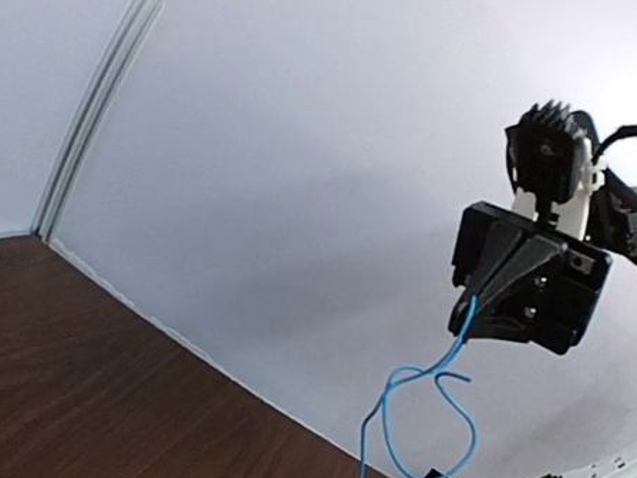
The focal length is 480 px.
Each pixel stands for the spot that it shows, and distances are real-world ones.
The distance separating point (x=469, y=253) and point (x=24, y=364) is roughly 16.0 inches.
In this image, the depth of point (x=469, y=253) is roughly 12.3 inches.
From the lens, point (x=151, y=162) is about 25.9 inches away.
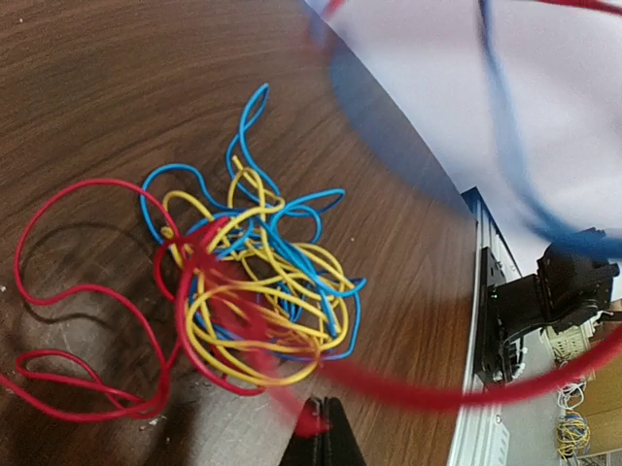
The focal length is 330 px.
The distance separating point (x=474, y=299) and point (x=555, y=155) is roughly 10.9 inches.
In this image, the depth of point (x=555, y=155) is roughly 15.6 inches.
From the lens, point (x=59, y=182) is about 4.0 inches away.
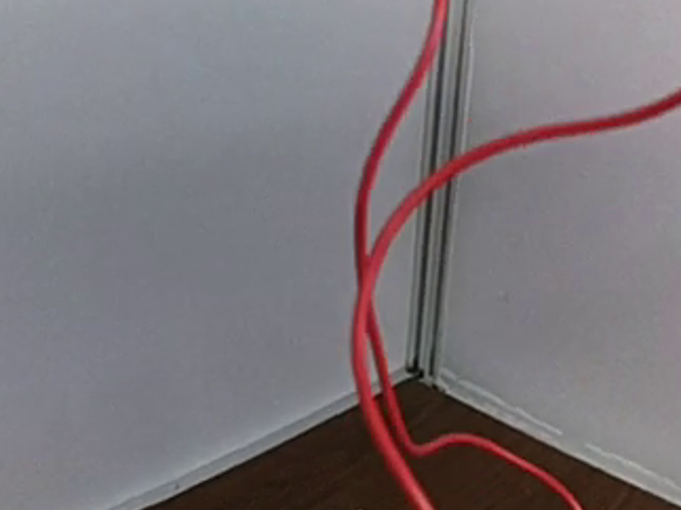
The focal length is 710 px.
The distance separating point (x=490, y=355) and point (x=614, y=489) is roughly 9.3 inches.
In this image, the depth of point (x=475, y=321) is roughly 32.7 inches.
From the lens, point (x=268, y=154) is about 25.3 inches away.
